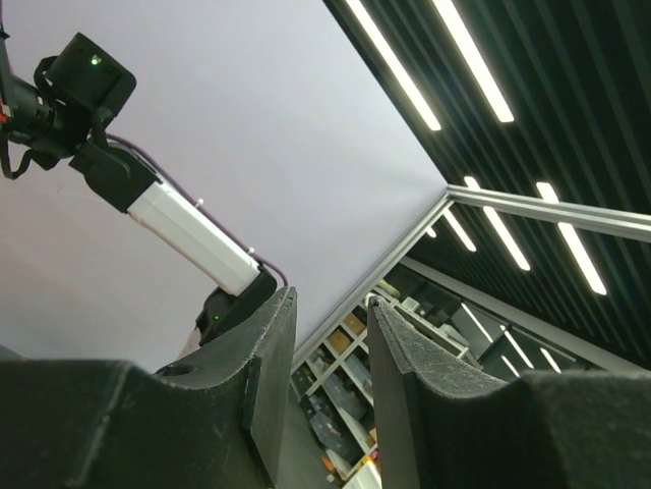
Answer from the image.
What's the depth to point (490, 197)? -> Along the camera's viewing axis, point (490, 197) is 35.3 inches out.
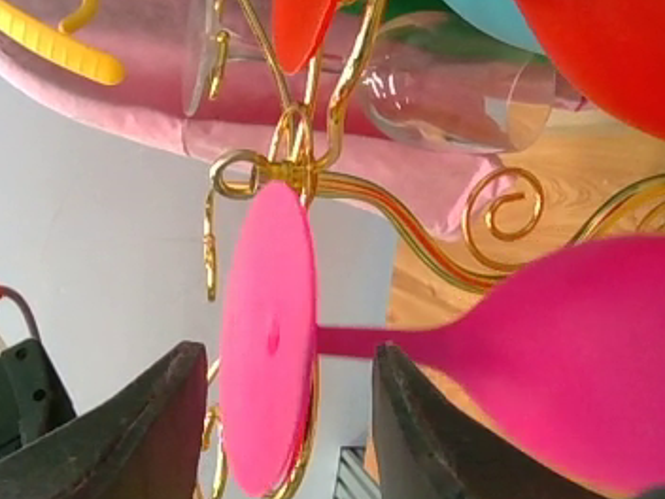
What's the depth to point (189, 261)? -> Along the camera's viewing axis, point (189, 261) is 35.9 inches out.
